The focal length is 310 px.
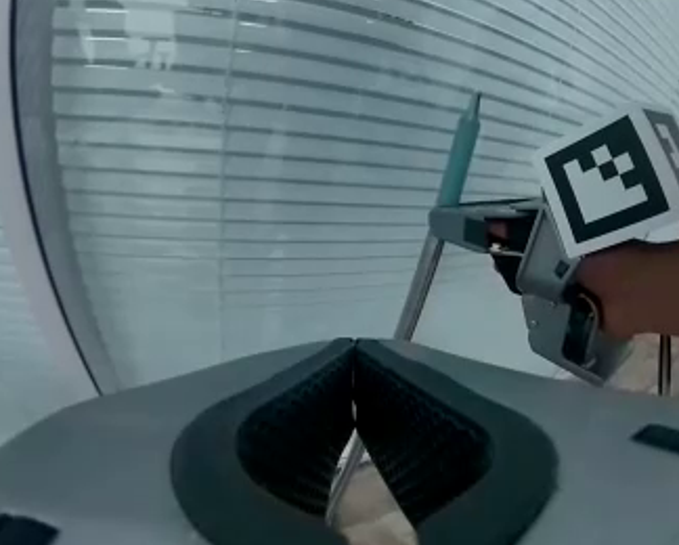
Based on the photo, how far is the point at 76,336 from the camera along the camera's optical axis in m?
0.32

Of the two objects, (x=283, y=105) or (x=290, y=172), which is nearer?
(x=283, y=105)

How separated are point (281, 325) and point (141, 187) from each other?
22.8 centimetres

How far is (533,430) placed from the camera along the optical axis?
0.06 meters

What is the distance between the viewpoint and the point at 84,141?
0.21 m

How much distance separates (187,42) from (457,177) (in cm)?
25.4

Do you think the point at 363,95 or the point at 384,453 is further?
the point at 363,95

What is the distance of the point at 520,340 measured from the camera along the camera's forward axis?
2.120 ft

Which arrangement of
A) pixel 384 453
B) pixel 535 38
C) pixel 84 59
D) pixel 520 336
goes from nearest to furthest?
1. pixel 384 453
2. pixel 84 59
3. pixel 535 38
4. pixel 520 336

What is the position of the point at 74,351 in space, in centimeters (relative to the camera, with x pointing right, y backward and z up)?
(-30.9, -32.6, -11.0)

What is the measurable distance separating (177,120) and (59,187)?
0.419 feet

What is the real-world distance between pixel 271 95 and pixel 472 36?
0.21 m

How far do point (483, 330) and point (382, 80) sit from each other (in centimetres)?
47.5

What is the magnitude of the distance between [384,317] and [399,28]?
356 millimetres

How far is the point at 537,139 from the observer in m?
0.33

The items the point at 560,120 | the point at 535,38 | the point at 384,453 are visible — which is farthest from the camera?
the point at 560,120

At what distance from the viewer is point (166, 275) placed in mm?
317

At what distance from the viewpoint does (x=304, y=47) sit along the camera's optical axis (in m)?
0.21

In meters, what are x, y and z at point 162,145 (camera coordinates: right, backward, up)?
(-0.154, -0.236, 0.101)

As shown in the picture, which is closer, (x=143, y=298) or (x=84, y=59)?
(x=84, y=59)

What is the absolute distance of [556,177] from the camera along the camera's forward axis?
13.5 cm

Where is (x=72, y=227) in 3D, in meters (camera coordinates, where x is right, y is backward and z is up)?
(-0.254, -0.252, 0.028)

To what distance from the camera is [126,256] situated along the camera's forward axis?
0.29 m
